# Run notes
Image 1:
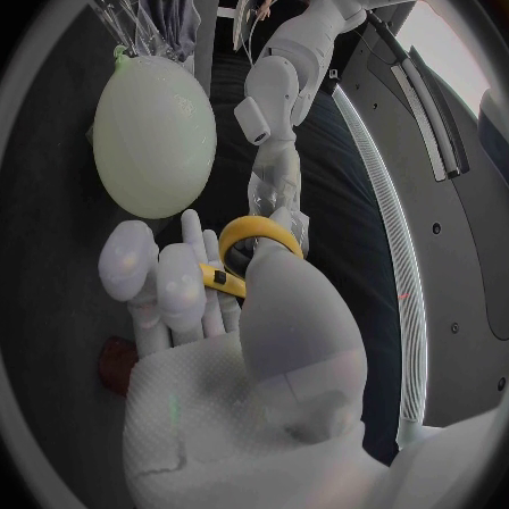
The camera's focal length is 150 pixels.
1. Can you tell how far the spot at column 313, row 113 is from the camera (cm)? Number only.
143.2
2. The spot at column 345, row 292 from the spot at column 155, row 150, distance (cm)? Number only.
104.2
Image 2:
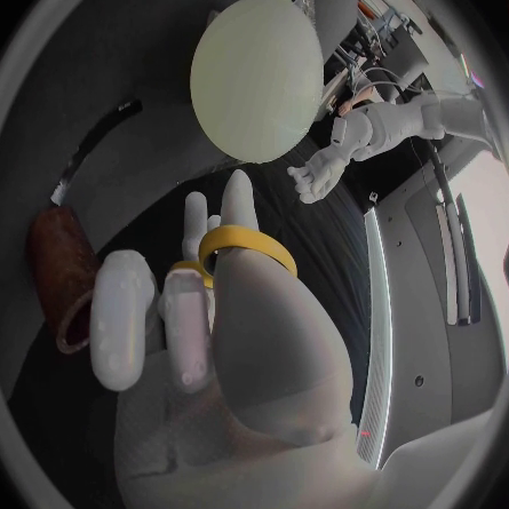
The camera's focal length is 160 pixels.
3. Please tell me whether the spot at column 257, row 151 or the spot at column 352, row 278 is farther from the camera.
spot at column 352, row 278
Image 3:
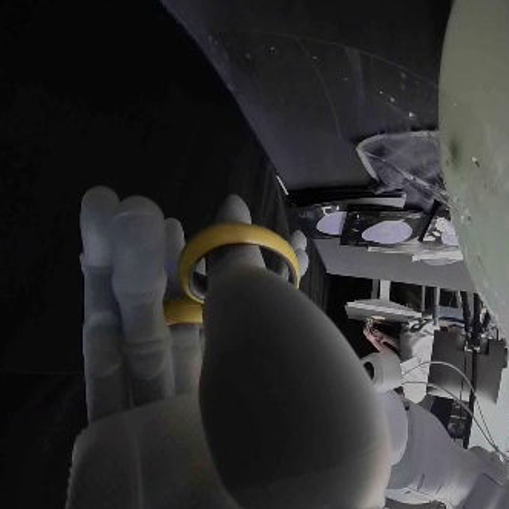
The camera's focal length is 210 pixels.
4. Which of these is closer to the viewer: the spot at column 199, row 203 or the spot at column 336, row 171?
spot at column 336, row 171
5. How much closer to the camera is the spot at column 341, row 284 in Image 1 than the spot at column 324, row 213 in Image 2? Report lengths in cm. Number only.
52.7
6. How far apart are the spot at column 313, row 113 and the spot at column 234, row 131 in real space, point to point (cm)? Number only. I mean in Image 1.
112.6
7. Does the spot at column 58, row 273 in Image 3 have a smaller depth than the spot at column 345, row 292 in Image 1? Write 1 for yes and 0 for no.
1
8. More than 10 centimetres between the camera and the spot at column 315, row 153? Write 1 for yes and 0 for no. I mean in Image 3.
1
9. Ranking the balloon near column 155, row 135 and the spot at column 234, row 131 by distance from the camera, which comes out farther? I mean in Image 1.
spot at column 234, row 131
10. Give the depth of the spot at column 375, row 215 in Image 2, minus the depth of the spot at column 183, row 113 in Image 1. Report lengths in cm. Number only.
200.5
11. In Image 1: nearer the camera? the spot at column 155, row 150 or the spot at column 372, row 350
spot at column 155, row 150
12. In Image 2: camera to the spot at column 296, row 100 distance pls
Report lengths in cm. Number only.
11.6
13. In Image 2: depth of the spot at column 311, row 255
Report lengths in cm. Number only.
104.8
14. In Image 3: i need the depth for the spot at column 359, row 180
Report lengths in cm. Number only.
25.0
